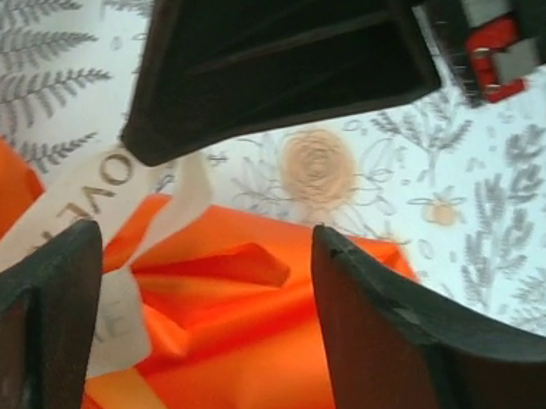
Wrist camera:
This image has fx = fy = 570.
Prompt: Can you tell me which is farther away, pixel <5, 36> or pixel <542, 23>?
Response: pixel <5, 36>

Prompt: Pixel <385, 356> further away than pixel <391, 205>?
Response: no

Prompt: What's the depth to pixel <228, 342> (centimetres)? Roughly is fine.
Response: 20 cm

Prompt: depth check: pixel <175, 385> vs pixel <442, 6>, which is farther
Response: pixel <175, 385>

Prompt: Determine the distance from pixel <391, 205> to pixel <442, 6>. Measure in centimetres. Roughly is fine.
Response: 20 cm

